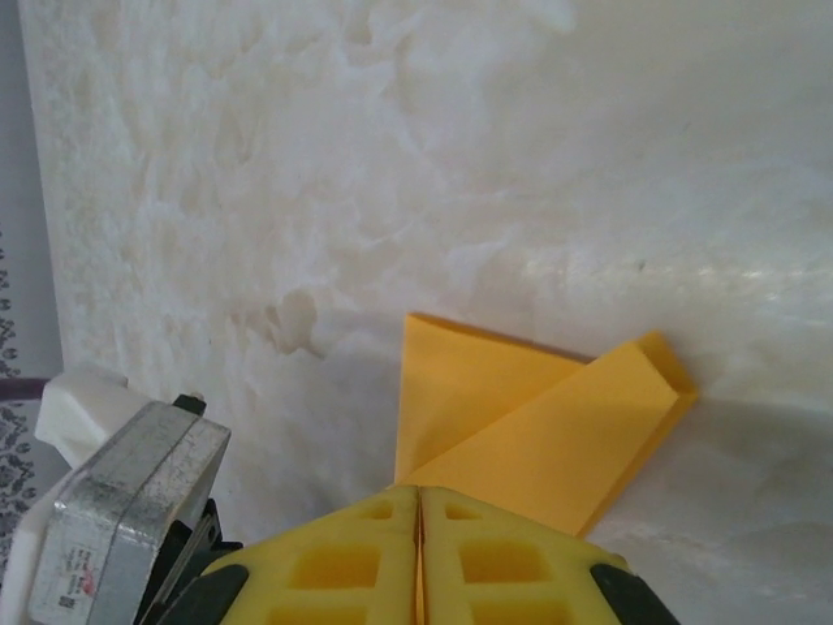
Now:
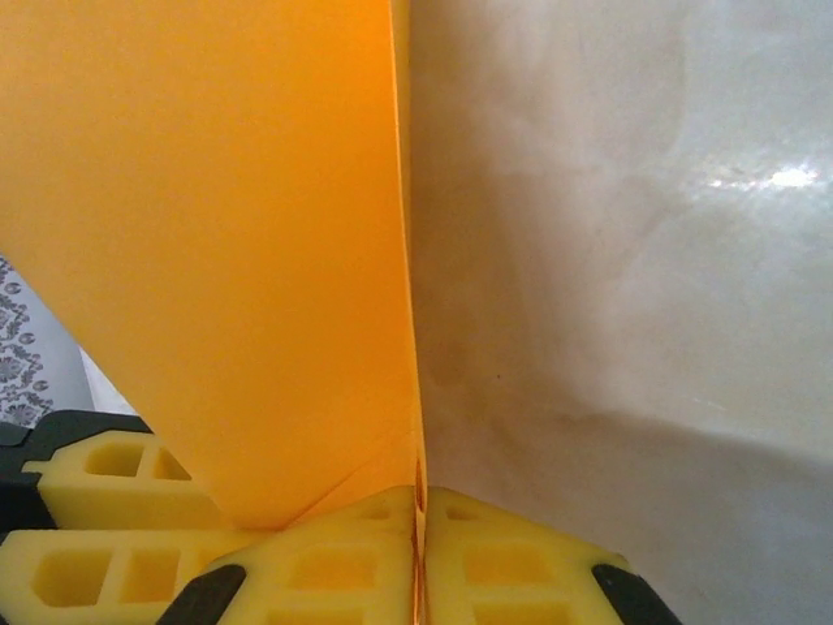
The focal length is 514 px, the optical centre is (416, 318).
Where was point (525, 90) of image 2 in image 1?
[463, 306]
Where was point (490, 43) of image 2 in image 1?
[446, 278]
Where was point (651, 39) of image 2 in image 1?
[519, 301]
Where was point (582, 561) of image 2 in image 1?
on the gripper
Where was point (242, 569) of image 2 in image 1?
on the gripper
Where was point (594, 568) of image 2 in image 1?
on the gripper
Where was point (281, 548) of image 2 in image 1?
on the gripper
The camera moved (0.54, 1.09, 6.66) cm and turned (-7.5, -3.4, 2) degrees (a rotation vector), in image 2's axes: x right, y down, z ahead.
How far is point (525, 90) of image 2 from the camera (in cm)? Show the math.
In image 1: (463, 306)
Lens distortion: small
Corrected for the turn = (463, 306) rotated by (7.5, 3.4, -2) degrees = (493, 236)
Parallax in y = 236 - 90 = 146 px
Pixels from centre = 236 - 318 = -82 px
Depth = (focal length * move down - pixels from centre * move ahead) / parallax = (514 * 1.09 - (-82) * 6.66) / 146 = (560.26 - (-546.12)) / 146 = 1106.38 / 146 = 7.6 cm
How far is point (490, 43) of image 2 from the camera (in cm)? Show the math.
In image 1: (446, 278)
Lens distortion: small
Corrected for the turn = (446, 278) rotated by (7.5, 3.4, -2) degrees = (475, 207)
Parallax in y = 207 - 43 = 164 px
Pixels from centre = 207 - 318 = -111 px
Depth = (focal length * move down - pixels from centre * move ahead) / parallax = (514 * 1.09 - (-111) * 6.66) / 164 = (560.26 - (-739.26)) / 164 = 1299.52 / 164 = 7.9 cm
